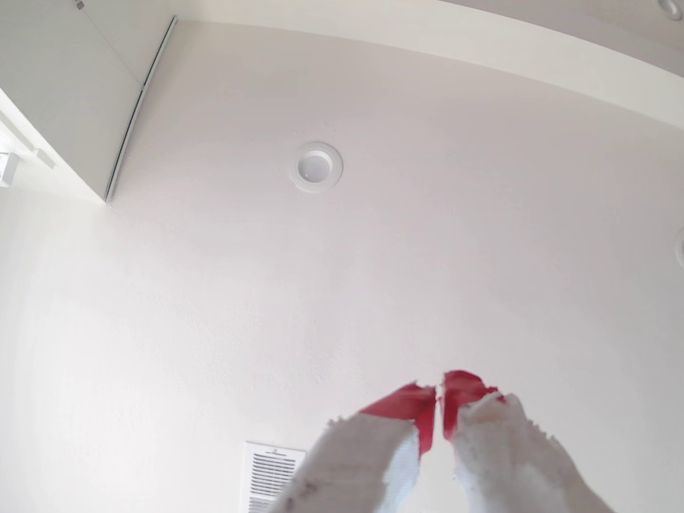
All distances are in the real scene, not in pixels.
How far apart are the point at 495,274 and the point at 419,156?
1.317ft

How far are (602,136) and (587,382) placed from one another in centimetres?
77.7

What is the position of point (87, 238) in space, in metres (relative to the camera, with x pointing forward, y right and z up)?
(1.618, -0.770, 0.057)

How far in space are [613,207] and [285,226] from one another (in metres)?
0.975

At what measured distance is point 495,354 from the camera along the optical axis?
1.534m

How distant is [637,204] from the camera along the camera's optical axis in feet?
5.383

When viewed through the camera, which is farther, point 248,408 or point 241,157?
point 241,157

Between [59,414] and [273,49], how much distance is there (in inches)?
51.58

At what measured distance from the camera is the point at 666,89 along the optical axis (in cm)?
157.6

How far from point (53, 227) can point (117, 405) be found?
59.0cm

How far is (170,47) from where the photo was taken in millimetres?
1780

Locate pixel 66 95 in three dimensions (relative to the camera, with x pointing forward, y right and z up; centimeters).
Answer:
(128.7, -71.4, 41.4)

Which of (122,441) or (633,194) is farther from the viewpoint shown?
(633,194)

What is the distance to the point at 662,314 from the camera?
5.109 ft

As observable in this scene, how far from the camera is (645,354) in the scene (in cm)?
152.9

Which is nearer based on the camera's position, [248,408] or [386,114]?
[248,408]

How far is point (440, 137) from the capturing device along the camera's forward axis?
5.535ft

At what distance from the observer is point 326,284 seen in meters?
1.580

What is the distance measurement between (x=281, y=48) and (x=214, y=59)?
0.220 meters

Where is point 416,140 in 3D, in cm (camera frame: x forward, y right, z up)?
(168.3, 21.4, 33.8)

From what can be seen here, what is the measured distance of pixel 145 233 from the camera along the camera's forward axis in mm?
1620
